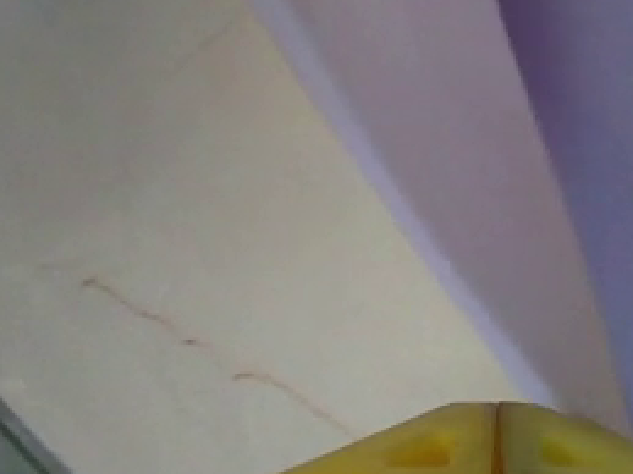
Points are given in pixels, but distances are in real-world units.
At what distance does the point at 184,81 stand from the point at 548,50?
0.226ft

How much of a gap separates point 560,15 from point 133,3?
8.1cm

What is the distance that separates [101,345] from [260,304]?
0.07 meters

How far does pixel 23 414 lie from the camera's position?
0.26 metres

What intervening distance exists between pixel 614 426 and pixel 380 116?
4.4cm

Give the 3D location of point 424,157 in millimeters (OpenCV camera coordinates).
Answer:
(13, -9, 112)

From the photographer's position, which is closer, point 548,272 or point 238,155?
point 548,272

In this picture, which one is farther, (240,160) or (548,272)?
(240,160)

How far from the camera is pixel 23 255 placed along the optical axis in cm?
22.2

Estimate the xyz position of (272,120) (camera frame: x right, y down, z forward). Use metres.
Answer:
(-0.006, -0.016, 0.133)

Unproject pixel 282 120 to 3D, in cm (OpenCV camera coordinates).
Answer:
(-0.4, -1.6, 13.1)

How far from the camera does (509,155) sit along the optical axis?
101 millimetres

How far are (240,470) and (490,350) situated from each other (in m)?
0.08

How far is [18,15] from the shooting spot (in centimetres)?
18.2

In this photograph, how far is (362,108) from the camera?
0.12 m

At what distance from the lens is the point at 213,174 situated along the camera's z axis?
0.15m

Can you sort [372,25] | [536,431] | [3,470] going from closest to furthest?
[536,431] → [372,25] → [3,470]

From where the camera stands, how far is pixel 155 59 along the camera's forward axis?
0.493 feet

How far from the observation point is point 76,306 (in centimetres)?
20.9

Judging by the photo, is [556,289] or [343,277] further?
[343,277]

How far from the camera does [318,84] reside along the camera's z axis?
0.12 metres

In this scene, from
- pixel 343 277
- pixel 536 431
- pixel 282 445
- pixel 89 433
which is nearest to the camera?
pixel 536 431

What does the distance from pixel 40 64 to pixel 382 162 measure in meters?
0.09
